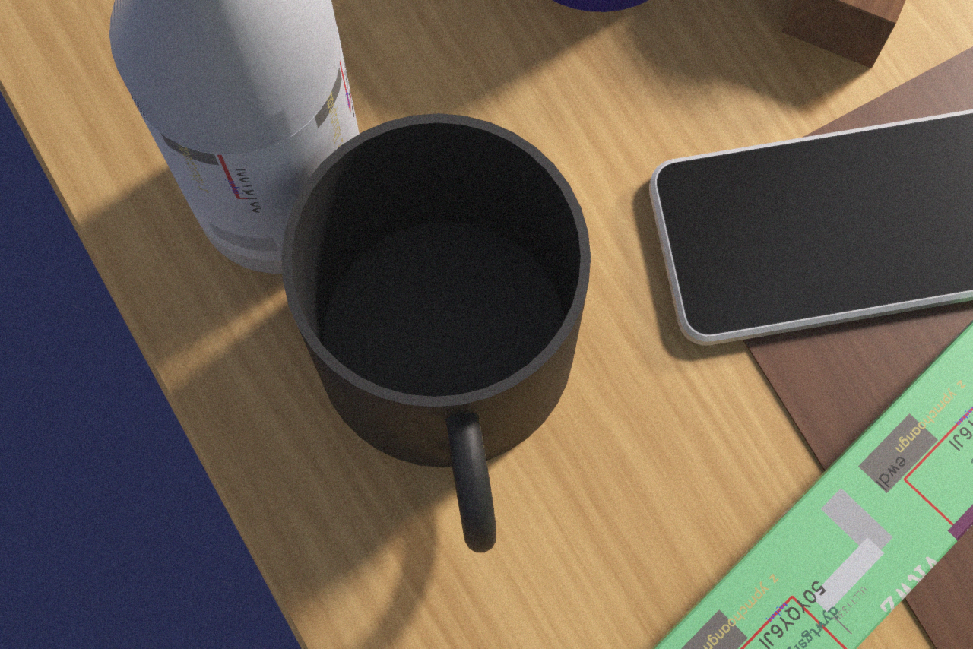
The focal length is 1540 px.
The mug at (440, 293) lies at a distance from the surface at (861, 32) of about 17.6 centimeters.
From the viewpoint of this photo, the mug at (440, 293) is 54.0 centimeters away.
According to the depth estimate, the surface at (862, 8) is 53.6 centimeters from the camera.
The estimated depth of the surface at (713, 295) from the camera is 53.4 centimeters.
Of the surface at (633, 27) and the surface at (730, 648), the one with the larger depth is the surface at (633, 27).
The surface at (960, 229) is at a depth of 54.0 centimeters.
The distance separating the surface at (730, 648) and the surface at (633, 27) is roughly 23.4 centimeters.
